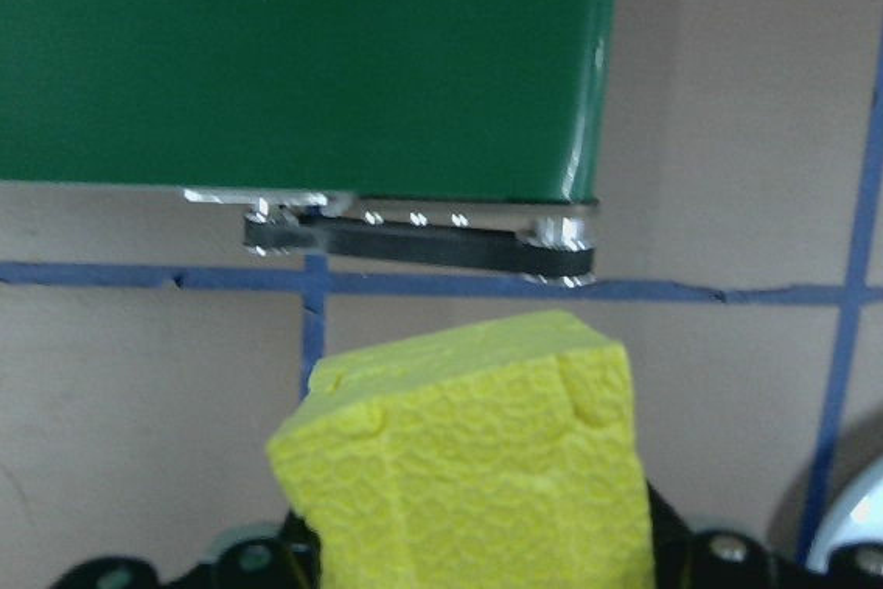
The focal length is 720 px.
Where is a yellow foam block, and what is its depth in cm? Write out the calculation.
Pixel: (460, 457)
Endpoints: (268, 450), (633, 450)
Size in pixels = 633 - 268 = 365 px
Real size ≈ 6.2 cm
Depth = focal length × real size / size in pixels = 720 × 6.2 / 365 = 12.2 cm
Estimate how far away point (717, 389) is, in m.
0.326
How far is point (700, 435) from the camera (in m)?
0.330
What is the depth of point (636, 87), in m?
0.299
